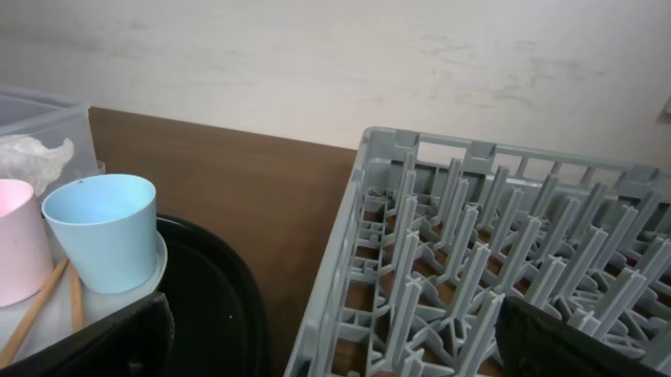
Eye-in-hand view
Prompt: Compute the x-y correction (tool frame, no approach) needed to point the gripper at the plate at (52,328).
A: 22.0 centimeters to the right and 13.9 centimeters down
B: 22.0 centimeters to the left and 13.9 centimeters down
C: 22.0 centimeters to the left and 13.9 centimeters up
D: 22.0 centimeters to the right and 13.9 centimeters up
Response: B

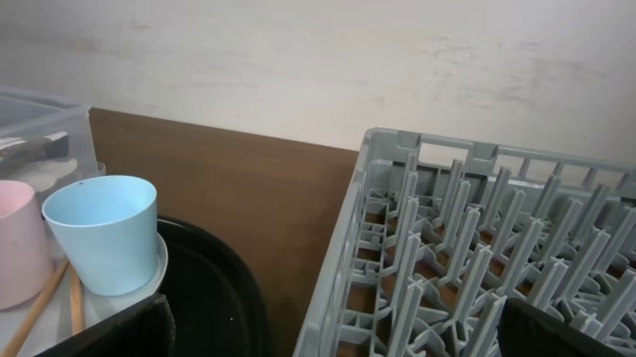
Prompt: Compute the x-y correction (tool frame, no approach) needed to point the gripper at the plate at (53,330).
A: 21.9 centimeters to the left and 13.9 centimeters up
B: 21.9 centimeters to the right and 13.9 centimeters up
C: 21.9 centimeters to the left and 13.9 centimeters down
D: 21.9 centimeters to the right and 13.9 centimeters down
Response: C

